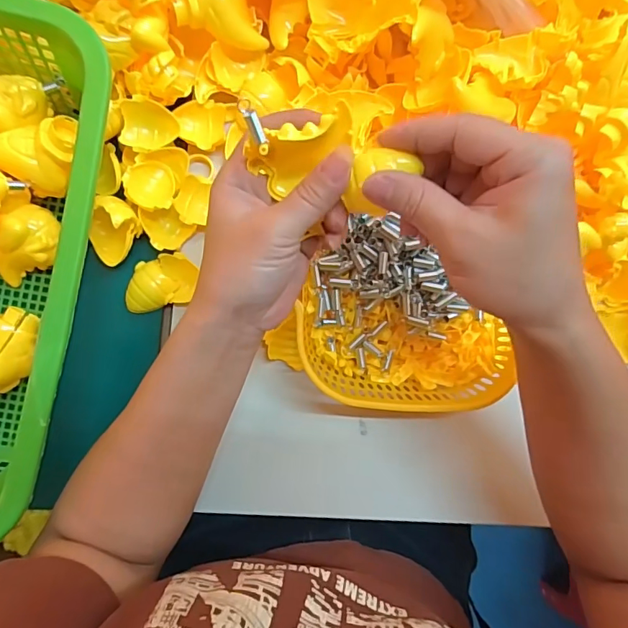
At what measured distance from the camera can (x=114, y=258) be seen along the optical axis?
35.7 cm

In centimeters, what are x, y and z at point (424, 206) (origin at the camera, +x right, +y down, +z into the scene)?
(5.2, -5.1, 21.9)

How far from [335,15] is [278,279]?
23.2 centimetres

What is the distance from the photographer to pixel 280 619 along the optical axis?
0.872 feet

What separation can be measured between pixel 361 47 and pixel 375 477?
1.112 ft

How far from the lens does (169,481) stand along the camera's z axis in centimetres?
29.2

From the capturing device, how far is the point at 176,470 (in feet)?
0.96

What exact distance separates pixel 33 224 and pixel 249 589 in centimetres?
28.9

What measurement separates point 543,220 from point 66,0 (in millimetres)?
369

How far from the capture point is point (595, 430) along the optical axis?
244 millimetres

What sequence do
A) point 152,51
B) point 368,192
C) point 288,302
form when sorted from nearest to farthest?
point 368,192 → point 288,302 → point 152,51

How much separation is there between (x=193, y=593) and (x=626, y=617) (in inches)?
10.14

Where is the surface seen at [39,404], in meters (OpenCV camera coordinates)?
(-0.167, 0.055, 0.268)

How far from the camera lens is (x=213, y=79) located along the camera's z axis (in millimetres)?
362

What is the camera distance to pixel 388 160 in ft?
0.77

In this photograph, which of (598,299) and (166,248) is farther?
(598,299)

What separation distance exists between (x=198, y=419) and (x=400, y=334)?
16.8 centimetres

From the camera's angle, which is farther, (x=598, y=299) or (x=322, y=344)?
(x=598, y=299)

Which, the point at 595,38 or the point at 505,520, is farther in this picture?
the point at 505,520

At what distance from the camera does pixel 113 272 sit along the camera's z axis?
1.189 feet

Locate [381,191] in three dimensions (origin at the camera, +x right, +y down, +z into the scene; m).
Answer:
(0.033, -0.060, 0.226)

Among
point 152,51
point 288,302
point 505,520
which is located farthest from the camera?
point 505,520

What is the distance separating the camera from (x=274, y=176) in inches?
10.36
